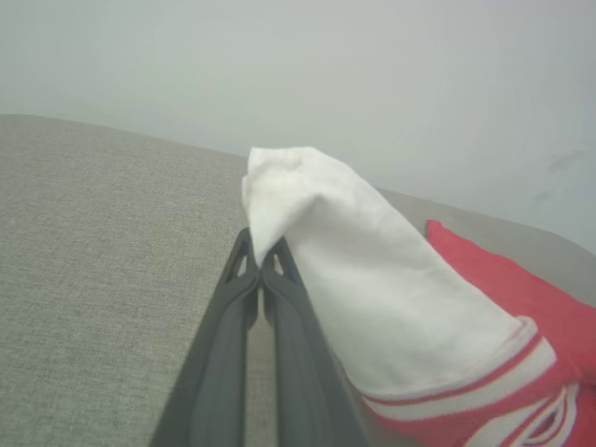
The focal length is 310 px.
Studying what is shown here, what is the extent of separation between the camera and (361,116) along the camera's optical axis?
2.046 ft

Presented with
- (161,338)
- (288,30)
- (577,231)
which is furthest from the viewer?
(577,231)

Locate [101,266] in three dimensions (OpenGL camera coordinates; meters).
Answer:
(-0.144, -0.032, -0.210)

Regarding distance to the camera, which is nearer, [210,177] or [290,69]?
[210,177]

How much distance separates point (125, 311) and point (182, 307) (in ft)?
0.120

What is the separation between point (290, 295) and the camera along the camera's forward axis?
0.072 meters

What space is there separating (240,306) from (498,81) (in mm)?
751

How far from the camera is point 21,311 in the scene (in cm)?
16.9

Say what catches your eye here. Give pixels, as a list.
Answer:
- garment [372,303]

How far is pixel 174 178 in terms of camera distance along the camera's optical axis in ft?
1.100

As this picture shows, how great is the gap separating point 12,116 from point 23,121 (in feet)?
0.106

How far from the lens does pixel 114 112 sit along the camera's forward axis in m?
0.551

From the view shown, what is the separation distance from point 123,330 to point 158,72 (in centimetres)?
50.4

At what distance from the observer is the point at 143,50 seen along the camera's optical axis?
49.9 centimetres

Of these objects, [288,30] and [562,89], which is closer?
[288,30]

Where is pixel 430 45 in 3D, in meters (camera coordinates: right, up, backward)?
(0.244, 0.328, -0.564)

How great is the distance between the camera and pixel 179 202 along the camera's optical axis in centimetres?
29.7

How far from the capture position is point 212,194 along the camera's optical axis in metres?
0.330
